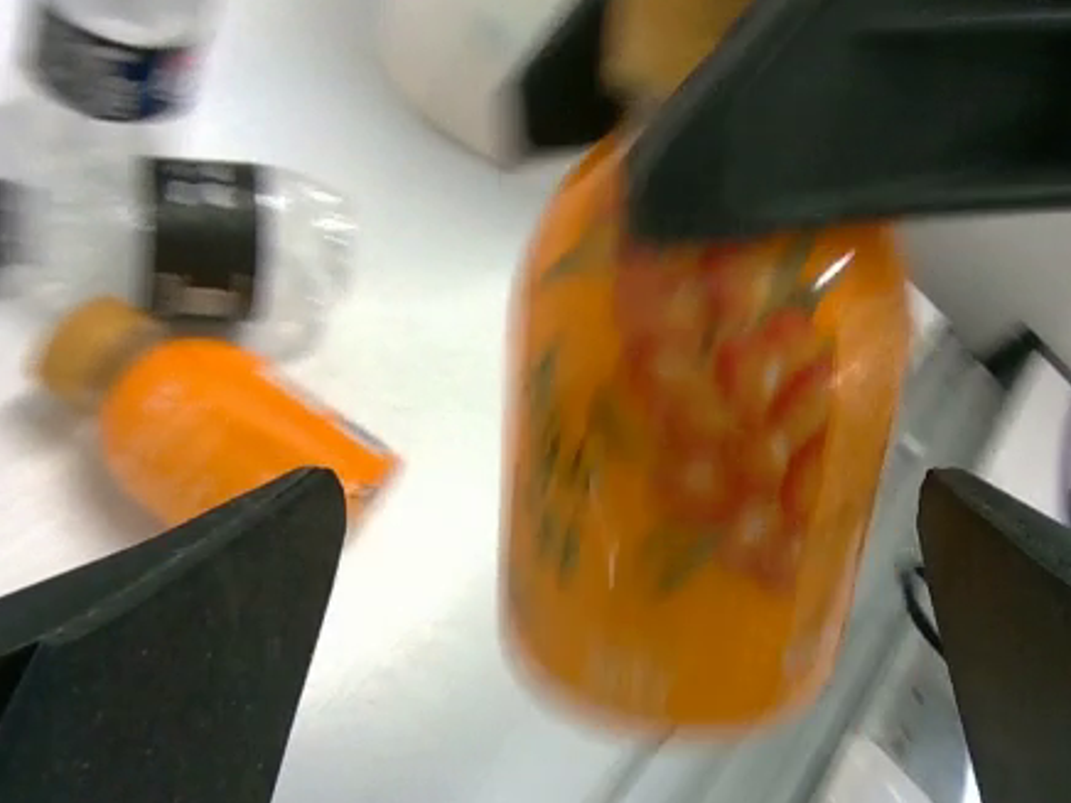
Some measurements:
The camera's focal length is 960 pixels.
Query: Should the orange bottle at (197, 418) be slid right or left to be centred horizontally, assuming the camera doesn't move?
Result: right
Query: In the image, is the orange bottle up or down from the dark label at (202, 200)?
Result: down
